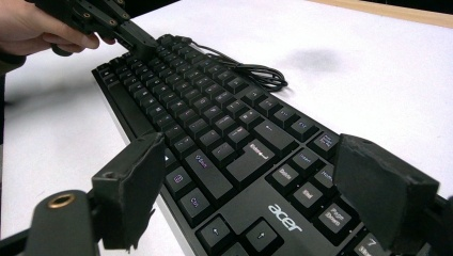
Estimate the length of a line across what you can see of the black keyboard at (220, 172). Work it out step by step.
Real span ≈ 12.8 cm
Opposite edges: (166, 203), (316, 120)
Span in the image = √((316 - 166)² + (203 - 120)²) = 171 px
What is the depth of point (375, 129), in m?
0.195
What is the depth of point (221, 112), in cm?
20.7
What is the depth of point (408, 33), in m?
0.291
